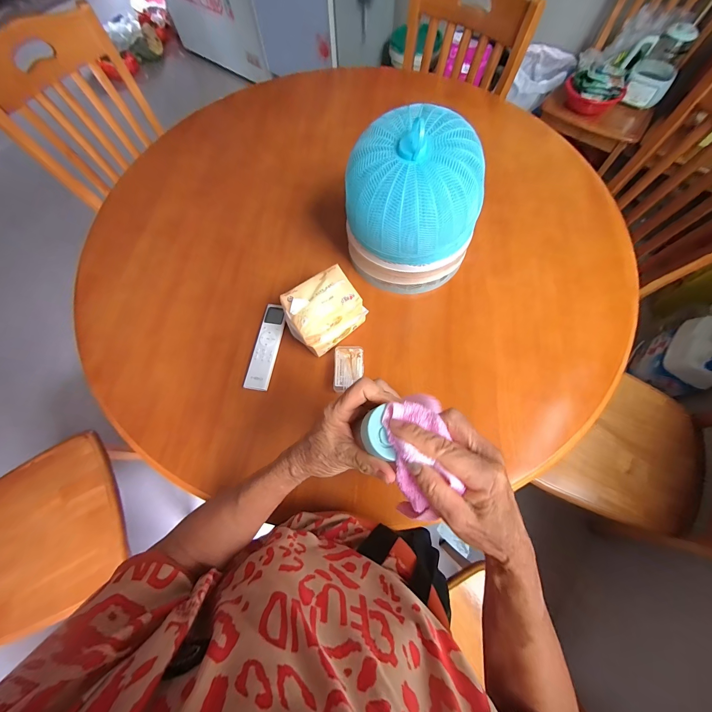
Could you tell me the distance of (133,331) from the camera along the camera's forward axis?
24.87 inches

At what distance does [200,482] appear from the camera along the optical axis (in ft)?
1.716

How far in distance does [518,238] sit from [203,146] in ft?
2.746

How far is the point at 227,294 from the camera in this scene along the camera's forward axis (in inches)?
25.38

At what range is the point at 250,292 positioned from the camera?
0.644 m

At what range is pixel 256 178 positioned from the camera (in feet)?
2.565

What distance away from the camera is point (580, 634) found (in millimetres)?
1133

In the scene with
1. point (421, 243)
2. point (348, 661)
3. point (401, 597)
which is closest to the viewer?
point (348, 661)

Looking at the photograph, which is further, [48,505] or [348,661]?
[48,505]

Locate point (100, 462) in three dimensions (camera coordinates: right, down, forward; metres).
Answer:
(-0.706, 0.293, 0.841)

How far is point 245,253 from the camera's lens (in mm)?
683

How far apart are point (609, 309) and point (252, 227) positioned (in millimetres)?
781

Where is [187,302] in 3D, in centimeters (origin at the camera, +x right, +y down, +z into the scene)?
(-35.6, -11.4, 64.5)

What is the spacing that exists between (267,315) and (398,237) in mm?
294

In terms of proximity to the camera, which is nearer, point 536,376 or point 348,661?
point 348,661

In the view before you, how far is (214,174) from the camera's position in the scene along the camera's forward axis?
783 mm

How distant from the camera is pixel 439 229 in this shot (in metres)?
0.476

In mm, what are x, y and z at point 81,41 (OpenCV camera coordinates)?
(-783, -896, 869)

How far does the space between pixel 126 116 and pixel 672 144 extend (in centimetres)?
163.4

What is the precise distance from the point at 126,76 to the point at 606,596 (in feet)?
7.793

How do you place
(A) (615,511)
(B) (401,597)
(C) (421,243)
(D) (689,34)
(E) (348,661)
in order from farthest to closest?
(D) (689,34)
(A) (615,511)
(C) (421,243)
(B) (401,597)
(E) (348,661)

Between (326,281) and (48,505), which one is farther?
(48,505)

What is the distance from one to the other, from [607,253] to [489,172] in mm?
335
